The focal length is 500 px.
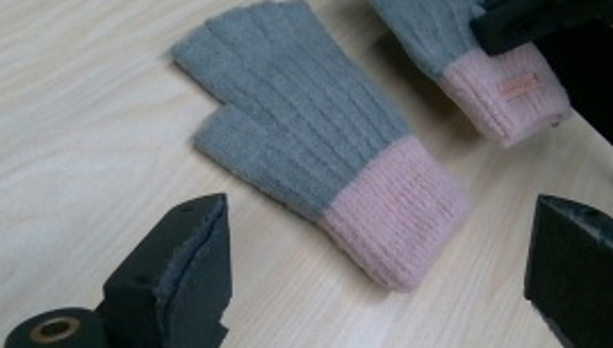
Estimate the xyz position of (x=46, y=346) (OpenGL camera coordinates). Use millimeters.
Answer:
(-33, -22, -64)

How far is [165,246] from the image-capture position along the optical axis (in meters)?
0.081

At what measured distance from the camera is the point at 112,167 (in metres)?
0.202

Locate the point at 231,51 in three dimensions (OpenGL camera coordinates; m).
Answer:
(-0.036, 0.059, -0.246)

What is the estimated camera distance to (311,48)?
0.883 feet

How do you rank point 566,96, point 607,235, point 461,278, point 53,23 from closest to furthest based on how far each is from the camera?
point 607,235 → point 53,23 → point 461,278 → point 566,96

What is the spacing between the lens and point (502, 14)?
0.257 m

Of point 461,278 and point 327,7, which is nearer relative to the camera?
point 461,278

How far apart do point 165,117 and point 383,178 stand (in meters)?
0.104

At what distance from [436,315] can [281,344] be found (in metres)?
0.081

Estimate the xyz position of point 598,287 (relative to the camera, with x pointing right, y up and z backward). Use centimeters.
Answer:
(4.7, -1.8, -7.6)

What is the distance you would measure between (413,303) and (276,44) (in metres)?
0.147

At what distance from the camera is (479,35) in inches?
10.52

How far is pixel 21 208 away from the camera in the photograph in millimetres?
181

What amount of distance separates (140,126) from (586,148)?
0.311 m

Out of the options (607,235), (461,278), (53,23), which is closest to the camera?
(607,235)

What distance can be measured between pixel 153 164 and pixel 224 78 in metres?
0.055

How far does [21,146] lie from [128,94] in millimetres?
48

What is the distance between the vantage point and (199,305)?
0.277ft

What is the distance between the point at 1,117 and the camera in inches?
7.66

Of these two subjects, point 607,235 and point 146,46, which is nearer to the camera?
point 607,235

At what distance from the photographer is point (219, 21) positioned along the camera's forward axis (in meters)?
0.249

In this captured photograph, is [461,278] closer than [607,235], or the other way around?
[607,235]
